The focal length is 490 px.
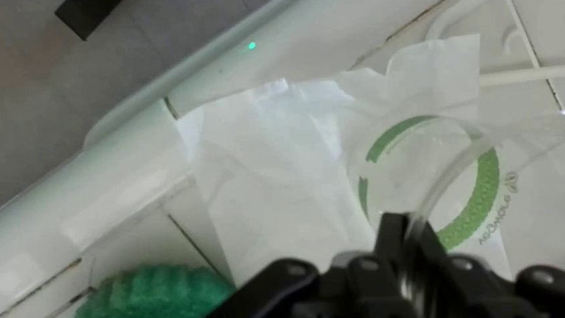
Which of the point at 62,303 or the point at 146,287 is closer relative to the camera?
the point at 146,287

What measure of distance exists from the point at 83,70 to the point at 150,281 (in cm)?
100.0

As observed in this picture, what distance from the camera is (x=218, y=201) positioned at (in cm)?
26.8

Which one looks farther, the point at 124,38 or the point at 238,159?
the point at 124,38

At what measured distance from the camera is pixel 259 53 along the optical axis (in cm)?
25.8

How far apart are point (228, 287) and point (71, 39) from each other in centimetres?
101.5

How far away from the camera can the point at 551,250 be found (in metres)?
0.304

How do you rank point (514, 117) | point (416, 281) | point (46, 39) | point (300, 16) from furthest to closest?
point (46, 39) → point (514, 117) → point (300, 16) → point (416, 281)

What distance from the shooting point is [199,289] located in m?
0.247

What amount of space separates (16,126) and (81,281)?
101.9 cm

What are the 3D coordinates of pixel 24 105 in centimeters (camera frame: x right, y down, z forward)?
(-57.7, -11.9, 114.3)

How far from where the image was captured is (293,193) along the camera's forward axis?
27.1cm

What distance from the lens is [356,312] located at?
104 mm

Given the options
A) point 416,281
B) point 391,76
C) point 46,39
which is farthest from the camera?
point 46,39

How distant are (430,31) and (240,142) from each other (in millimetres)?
119

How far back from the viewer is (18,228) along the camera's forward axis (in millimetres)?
261

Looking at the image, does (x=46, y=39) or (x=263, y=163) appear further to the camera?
(x=46, y=39)

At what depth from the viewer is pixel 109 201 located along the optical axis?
262 millimetres

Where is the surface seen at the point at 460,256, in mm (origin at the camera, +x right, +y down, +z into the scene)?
(49, 26, 129)

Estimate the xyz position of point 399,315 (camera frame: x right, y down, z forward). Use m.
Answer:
(0.024, 0.032, 0.096)

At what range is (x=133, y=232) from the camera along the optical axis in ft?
0.877

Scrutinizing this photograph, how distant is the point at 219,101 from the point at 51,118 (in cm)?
102.6

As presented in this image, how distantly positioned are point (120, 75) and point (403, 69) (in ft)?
3.337
